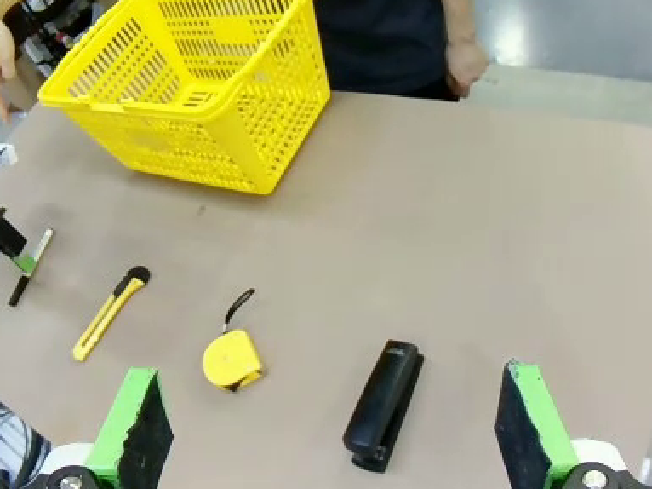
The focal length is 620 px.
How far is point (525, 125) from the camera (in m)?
0.71
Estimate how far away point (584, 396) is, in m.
0.50
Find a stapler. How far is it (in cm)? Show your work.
Location: (383, 402)
Edges: (360, 397), (405, 413)
Apparent size = sqrt((405 - 360)**2 + (413 - 397)**2) = 48 px
Real size ~ 4.3 cm
Depth = focal length * real size / apparent size = 620 * 4.3 / 48 = 55.5 cm
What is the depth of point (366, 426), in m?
0.51
